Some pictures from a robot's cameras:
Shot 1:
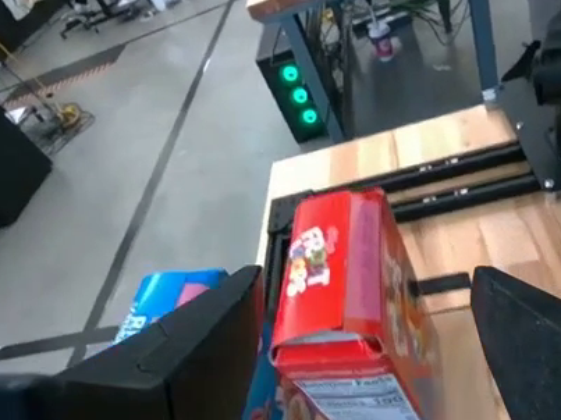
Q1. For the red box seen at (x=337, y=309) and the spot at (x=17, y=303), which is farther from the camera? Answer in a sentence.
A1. Between the red box seen at (x=337, y=309) and the spot at (x=17, y=303), the greater distance from the camera belongs to the spot at (x=17, y=303).

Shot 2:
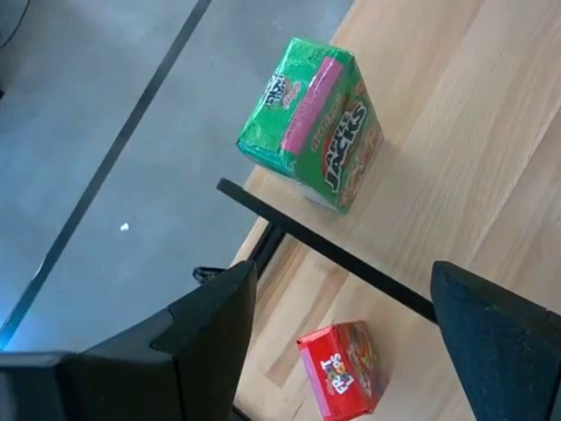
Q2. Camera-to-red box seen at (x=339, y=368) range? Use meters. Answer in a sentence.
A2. Along the camera's viewing axis, the red box seen at (x=339, y=368) is 0.30 m out.

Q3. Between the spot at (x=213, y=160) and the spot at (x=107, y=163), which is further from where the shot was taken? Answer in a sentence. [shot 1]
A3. Of the spot at (x=107, y=163) and the spot at (x=213, y=160), the more remote from the camera is the spot at (x=107, y=163).

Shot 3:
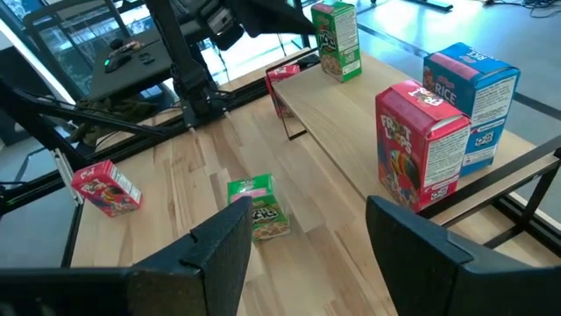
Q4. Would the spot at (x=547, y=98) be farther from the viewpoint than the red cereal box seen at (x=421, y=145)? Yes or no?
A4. Yes

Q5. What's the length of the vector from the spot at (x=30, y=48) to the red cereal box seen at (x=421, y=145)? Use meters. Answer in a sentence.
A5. A straight line from the spot at (x=30, y=48) to the red cereal box seen at (x=421, y=145) would be 3.65 m long.

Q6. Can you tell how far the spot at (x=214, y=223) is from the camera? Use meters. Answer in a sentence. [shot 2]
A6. The spot at (x=214, y=223) sits 1.55 m from the camera.

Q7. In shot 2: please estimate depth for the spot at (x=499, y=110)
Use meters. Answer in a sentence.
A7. As far as I can tell, the spot at (x=499, y=110) is 0.27 m from the camera.

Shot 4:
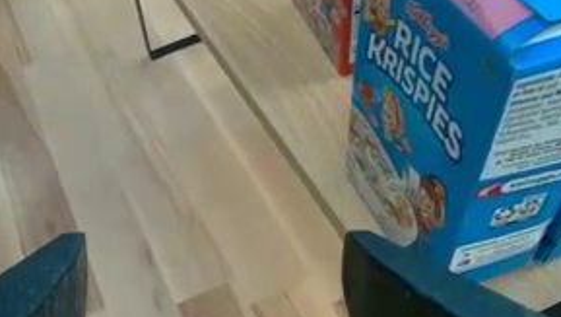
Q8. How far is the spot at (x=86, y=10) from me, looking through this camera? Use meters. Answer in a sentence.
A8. Measured from the camera, the spot at (x=86, y=10) is 0.63 m away.

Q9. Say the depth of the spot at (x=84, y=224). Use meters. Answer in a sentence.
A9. The z-distance from the camera to the spot at (x=84, y=224) is 0.46 m.

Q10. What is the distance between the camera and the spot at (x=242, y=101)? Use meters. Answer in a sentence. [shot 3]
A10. Along the camera's viewing axis, the spot at (x=242, y=101) is 0.83 m out.

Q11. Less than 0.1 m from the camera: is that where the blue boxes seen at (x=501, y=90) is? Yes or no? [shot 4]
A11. No

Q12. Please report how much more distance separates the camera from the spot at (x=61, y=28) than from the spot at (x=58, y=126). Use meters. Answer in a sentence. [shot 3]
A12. The offset in depth of the spot at (x=61, y=28) relative to the spot at (x=58, y=126) is 0.79 m.

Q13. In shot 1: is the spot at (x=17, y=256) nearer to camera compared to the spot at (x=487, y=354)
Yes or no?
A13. No

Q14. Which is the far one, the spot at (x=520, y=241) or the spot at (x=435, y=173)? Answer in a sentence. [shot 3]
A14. Between the spot at (x=520, y=241) and the spot at (x=435, y=173), the more distant from the lens is the spot at (x=520, y=241).

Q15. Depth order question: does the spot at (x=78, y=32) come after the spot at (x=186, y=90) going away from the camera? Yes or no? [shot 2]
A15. Yes

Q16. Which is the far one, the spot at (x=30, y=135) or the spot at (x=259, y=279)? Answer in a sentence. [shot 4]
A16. When the spot at (x=30, y=135) and the spot at (x=259, y=279) are compared by camera distance, the farther is the spot at (x=30, y=135).

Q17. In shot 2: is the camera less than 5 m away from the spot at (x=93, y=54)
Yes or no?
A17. Yes

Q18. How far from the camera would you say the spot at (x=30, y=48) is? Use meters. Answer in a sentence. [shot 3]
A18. From where the picture was taken, the spot at (x=30, y=48) is about 2.66 m away.

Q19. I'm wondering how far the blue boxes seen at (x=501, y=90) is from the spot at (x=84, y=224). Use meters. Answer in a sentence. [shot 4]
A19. A straight line from the spot at (x=84, y=224) to the blue boxes seen at (x=501, y=90) would be 0.36 m long.

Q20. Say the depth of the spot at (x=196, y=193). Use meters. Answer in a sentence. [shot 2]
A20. The spot at (x=196, y=193) appears at a camera distance of 1.61 m.

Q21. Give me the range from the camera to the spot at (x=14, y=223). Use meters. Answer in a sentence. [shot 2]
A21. As far as I can tell, the spot at (x=14, y=223) is 2.01 m from the camera.

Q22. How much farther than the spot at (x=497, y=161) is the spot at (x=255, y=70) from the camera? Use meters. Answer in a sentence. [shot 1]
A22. Seen from the camera, the spot at (x=255, y=70) lies further off than the spot at (x=497, y=161) by about 2.67 m.

